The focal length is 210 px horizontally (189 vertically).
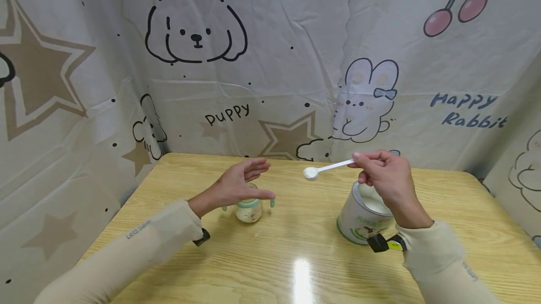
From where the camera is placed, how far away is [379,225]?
0.40 m

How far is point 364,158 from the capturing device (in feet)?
1.17

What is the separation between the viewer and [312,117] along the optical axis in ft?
1.91

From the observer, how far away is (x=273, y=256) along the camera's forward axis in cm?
44.9

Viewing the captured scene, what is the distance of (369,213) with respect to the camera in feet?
1.27

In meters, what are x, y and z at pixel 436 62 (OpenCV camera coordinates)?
(0.375, -0.227, 0.469)

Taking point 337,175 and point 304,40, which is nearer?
point 304,40

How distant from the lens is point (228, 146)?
2.252 feet

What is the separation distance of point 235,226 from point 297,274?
17.9 centimetres

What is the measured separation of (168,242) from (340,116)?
0.51 metres

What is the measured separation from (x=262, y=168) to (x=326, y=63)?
0.31 m

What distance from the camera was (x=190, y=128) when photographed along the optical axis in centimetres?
65.7

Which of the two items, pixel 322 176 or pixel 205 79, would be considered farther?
pixel 322 176

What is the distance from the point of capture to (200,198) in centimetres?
34.3

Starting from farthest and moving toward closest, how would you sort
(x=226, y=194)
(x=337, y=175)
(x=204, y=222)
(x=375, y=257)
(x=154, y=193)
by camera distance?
(x=337, y=175), (x=154, y=193), (x=204, y=222), (x=375, y=257), (x=226, y=194)

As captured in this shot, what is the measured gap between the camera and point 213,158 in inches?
27.74

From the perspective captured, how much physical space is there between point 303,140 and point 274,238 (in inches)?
12.58

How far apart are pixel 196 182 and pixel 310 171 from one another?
1.237ft

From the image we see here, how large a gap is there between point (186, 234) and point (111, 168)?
1.078 feet

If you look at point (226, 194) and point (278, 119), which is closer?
point (226, 194)

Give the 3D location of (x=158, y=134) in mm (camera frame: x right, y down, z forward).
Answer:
(-377, -68, 699)

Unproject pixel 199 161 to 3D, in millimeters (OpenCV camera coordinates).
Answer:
(-238, 31, 690)

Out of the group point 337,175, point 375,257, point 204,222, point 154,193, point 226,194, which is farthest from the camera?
point 337,175
